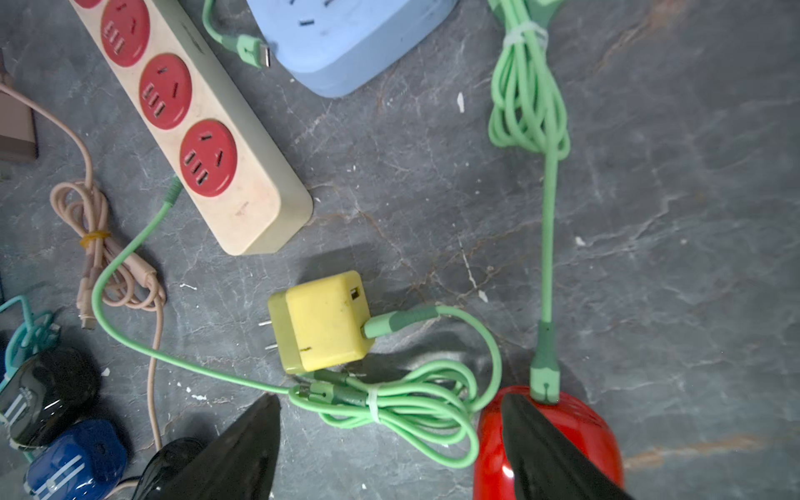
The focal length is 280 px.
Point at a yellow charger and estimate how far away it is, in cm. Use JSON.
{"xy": [321, 311], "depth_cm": 13.5}
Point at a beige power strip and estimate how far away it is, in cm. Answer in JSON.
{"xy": [248, 193], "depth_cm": 14.2}
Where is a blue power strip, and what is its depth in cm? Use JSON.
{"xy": [334, 40], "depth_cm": 12.2}
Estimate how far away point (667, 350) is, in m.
0.12
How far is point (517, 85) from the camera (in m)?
0.12
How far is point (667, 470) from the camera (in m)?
0.12
